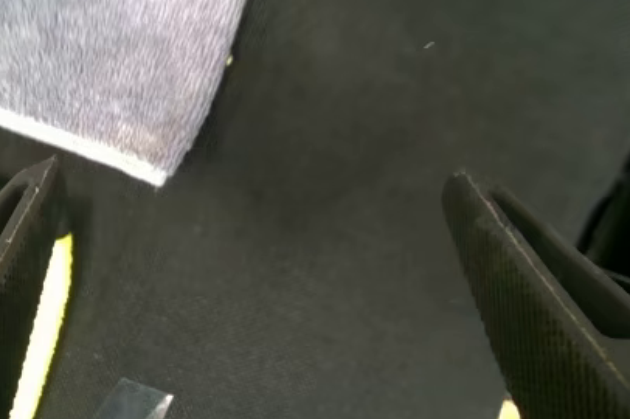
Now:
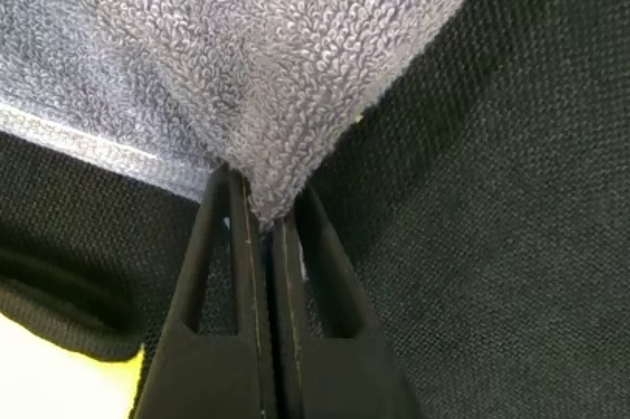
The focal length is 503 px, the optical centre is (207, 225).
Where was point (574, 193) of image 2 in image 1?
[338, 101]
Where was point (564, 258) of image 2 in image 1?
[343, 147]
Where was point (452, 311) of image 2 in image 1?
[278, 193]
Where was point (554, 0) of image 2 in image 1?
out of view
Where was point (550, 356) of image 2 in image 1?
[352, 219]
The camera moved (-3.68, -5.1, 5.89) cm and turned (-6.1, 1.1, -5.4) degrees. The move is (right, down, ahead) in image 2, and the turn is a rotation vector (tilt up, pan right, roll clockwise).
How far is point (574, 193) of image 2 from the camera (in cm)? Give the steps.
Same point in image 1: (338, 101)
Lens distortion: small
With the camera's turn undone = (338, 101) rotated by (6.1, -1.1, 5.4) degrees = (346, 56)
Shift in x = 346 − 574 = -228 px
Pixels from centre = 346 − 207 = 139 px
Depth = (focal length × move right − pixels from centre × move ahead) / shift = (503 × (-3.68) − 139 × 5.89) / (-228) = (-1851.04 − 818.71) / (-228) = -2669.75 / (-228) = 11.7 cm
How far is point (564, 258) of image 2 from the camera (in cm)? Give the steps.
Same point in image 1: (343, 147)
Lens distortion: small
With the camera's turn undone = (343, 147) rotated by (6.1, -1.1, 5.4) degrees = (345, 105)
Shift in x = 345 − 564 = -219 px
Pixels from centre = 345 − 207 = 138 px
Depth = (focal length × move right − pixels from centre × move ahead) / shift = (503 × (-3.68) − 138 × 5.89) / (-219) = (-1851.04 − 812.82) / (-219) = -2663.86 / (-219) = 12.2 cm
